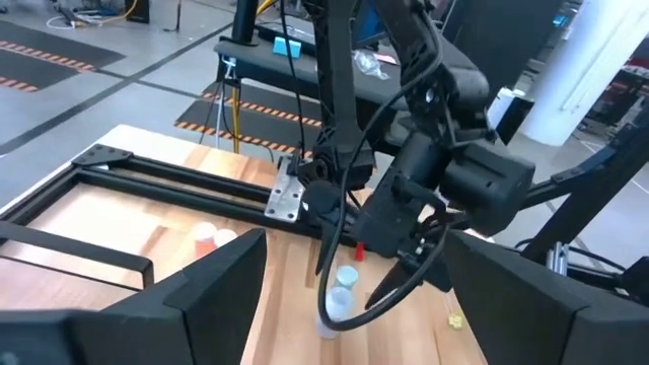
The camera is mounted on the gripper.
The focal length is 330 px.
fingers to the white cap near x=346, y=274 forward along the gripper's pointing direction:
0.241 metres
